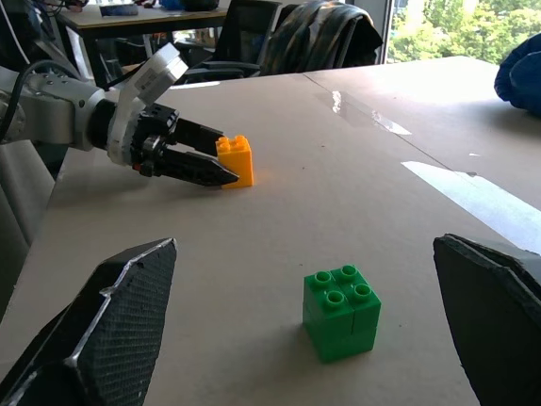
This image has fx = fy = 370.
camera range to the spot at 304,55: 989 millimeters
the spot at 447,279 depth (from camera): 92 millimeters
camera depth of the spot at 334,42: 912 millimeters
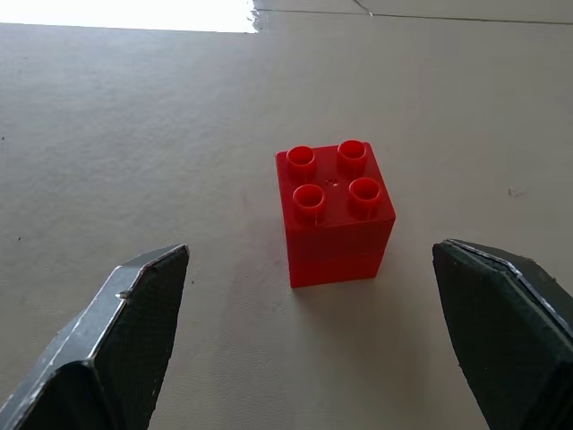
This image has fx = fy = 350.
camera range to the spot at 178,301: 90 millimeters
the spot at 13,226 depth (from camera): 144 millimeters
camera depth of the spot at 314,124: 174 millimeters
